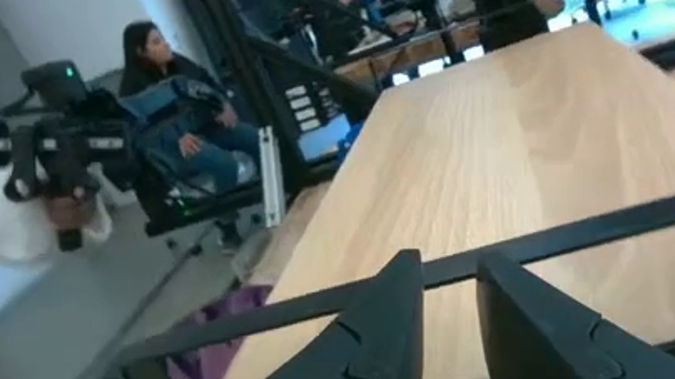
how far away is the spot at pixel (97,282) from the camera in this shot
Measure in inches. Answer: 142.5in
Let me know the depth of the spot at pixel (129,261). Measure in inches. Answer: 146.7in
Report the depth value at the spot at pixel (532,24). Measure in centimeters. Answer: 63.3cm
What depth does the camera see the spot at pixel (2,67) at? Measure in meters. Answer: 4.320m
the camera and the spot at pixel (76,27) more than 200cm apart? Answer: Yep
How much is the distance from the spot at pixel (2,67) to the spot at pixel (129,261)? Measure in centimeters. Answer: 185.0cm
